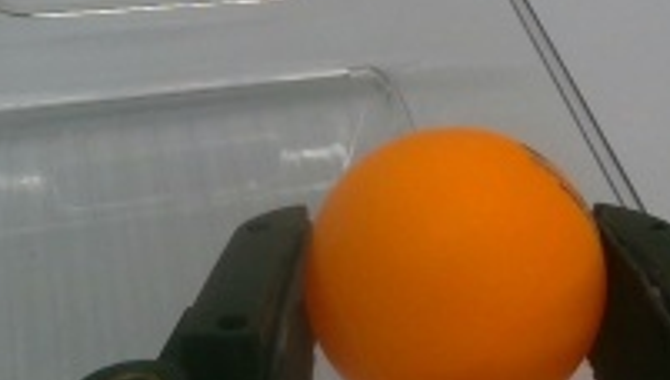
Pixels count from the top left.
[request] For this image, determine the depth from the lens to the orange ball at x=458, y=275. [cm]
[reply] Close to 7 centimetres.
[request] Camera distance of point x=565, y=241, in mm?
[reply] Point x=565, y=241 sits about 73 millimetres away.
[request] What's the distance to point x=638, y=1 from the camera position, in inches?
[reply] Looks like 12 inches.
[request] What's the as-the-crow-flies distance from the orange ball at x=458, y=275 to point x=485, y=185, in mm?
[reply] ~10 millimetres
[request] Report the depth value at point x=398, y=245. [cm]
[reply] Depth: 7 centimetres.
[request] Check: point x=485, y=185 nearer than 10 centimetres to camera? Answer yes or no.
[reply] Yes
